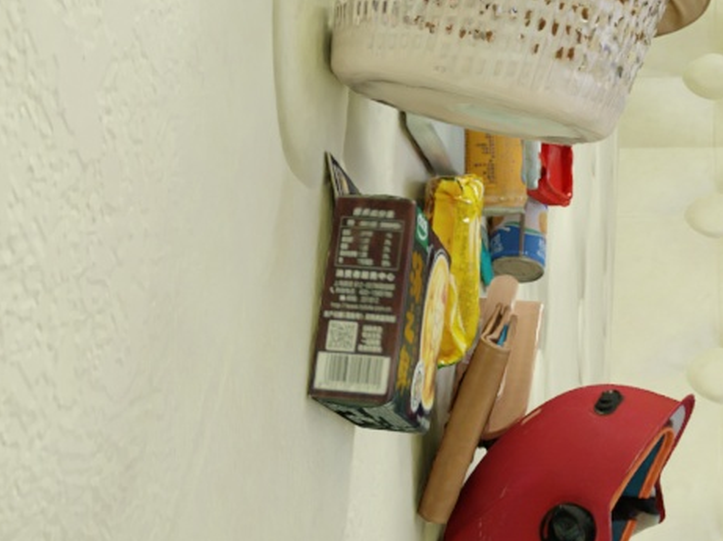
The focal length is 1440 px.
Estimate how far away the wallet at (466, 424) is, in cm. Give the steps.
Edge pixels: (513, 295), (425, 522)
True size ≈ 16.9 cm
Size in pixels = √((513 - 425)² + (522 - 295)²) = 243 px
Depth = focal length · true size / size in pixels = 1440 · 16.9 / 243 = 100.1 cm
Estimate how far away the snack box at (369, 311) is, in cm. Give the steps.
Edge pixels: (389, 196), (371, 428)
True size ≈ 12.3 cm
Size in pixels = √((389 - 371)² + (428 - 196)²) = 233 px
Depth = focal length · true size / size in pixels = 1440 · 12.3 / 233 = 76.0 cm
